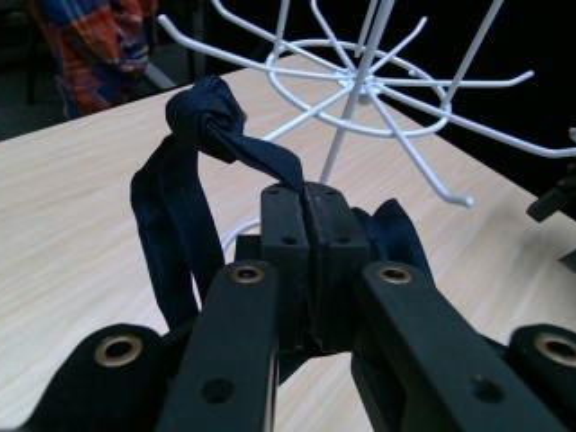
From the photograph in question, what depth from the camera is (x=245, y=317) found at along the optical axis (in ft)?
0.213

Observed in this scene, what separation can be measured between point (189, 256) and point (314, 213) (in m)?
0.054

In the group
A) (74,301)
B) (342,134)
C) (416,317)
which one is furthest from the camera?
(74,301)

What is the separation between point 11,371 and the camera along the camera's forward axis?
257mm

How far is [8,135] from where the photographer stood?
4.096 ft

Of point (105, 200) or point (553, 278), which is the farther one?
point (553, 278)

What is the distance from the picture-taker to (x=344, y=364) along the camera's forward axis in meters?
0.319

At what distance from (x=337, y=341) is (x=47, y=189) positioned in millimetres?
375

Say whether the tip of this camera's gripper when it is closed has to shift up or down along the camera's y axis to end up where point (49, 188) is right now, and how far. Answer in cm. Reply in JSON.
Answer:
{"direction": "up", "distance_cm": 2.9}

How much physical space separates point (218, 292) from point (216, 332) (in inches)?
0.43

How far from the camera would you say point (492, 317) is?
1.271 feet

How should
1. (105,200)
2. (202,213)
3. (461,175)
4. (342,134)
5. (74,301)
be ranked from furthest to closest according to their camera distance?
(461,175) → (105,200) → (74,301) → (342,134) → (202,213)

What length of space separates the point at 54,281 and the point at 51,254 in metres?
0.028

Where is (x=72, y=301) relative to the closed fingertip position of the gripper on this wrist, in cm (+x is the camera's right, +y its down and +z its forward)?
(-17.5, 6.6, 18.8)

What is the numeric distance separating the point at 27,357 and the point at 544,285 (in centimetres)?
49.4

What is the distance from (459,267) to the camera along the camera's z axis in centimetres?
42.4

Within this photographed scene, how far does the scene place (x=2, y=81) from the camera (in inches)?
56.11

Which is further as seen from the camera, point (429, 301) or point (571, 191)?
point (571, 191)

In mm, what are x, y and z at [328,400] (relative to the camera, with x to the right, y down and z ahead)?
(30, 140, 296)

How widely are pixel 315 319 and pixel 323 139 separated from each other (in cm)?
45.8

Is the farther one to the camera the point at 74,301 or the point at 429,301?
the point at 74,301

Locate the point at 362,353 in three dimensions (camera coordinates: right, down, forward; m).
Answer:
(0.016, 0.029, 0.084)

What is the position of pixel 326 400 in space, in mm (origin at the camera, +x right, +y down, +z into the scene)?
(29, 140, 296)

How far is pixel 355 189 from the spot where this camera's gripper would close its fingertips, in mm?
368

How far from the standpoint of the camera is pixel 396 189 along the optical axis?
0.489 meters

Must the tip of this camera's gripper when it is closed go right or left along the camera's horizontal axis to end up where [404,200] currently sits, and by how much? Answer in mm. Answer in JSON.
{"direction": "right", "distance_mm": 134}

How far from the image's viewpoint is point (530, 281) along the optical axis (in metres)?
0.433
